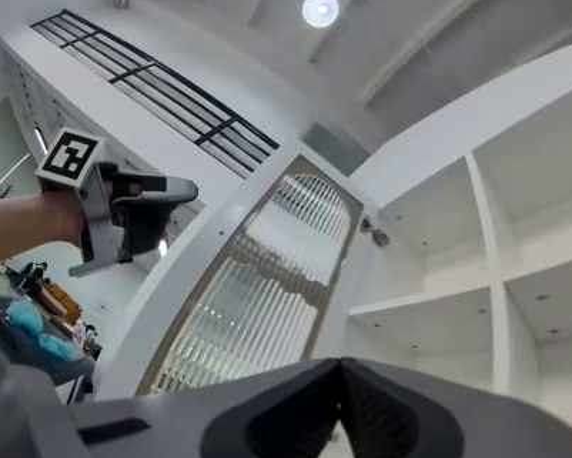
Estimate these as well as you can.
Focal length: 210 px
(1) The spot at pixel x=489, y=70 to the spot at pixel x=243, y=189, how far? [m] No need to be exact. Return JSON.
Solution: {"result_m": 4.5}
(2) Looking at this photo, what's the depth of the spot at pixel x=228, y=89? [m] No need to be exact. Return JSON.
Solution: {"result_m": 2.7}
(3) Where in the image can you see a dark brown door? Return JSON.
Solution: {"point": null}
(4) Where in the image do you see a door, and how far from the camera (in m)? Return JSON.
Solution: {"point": [268, 267], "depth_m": 0.4}
